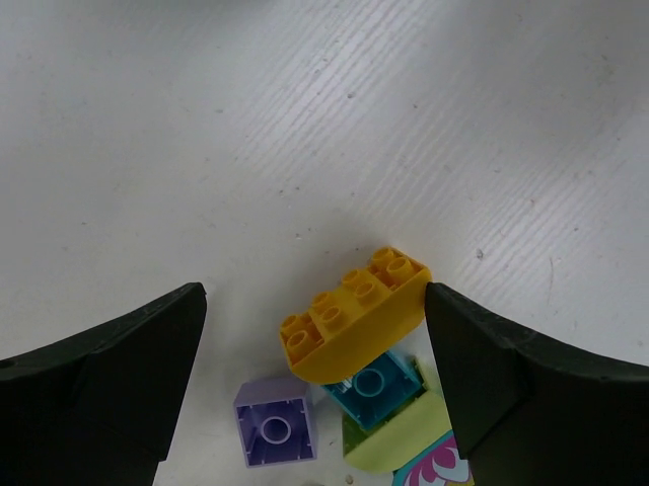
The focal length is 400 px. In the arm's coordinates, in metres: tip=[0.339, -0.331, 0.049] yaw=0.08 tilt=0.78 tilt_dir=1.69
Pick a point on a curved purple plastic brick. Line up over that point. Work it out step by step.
Curved purple plastic brick: at (274, 407)
Going straight down, the gripper lands at: (317, 275)
Error right in the image ≈ -0.019 m
Error up in the image ≈ -0.056 m
Image right, in the arm's axes = (cos(yaw), sin(yaw)) = (cos(0.08), sin(0.08)) = (0.997, 0.080)
Image up, in the arm's axes = (-sin(yaw), cos(yaw)) = (-0.080, 0.997)
Move = error right × image right + error up × image up = -0.019 × (0.997, 0.080) + (-0.056) × (-0.080, 0.997) = (-0.014, -0.057) m
Goal = tip + move = (0.339, -0.331) + (-0.014, -0.057) = (0.325, -0.388) m
Distance to move = √((-0.014)² + (-0.057)²) = 0.059 m
Lined up before moving (within 0.02 m)? 0.059 ≥ 0.02, so no
